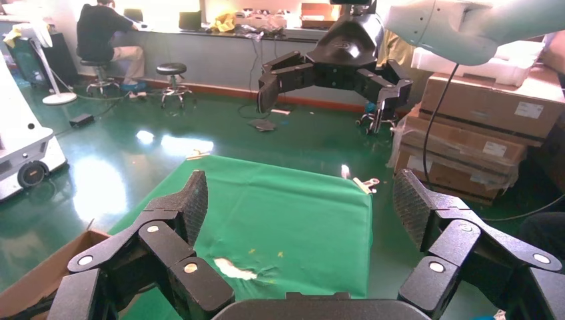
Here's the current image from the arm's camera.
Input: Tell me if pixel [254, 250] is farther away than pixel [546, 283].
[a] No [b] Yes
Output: b
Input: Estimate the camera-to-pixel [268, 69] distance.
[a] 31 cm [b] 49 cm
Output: a
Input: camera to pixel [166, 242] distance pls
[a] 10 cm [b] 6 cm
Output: a
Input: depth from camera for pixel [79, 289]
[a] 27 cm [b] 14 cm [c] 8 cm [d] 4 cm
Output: c
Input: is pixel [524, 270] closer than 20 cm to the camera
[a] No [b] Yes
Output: b
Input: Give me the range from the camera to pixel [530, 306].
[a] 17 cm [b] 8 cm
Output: b
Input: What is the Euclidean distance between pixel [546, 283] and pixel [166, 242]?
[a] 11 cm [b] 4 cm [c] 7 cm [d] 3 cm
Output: a
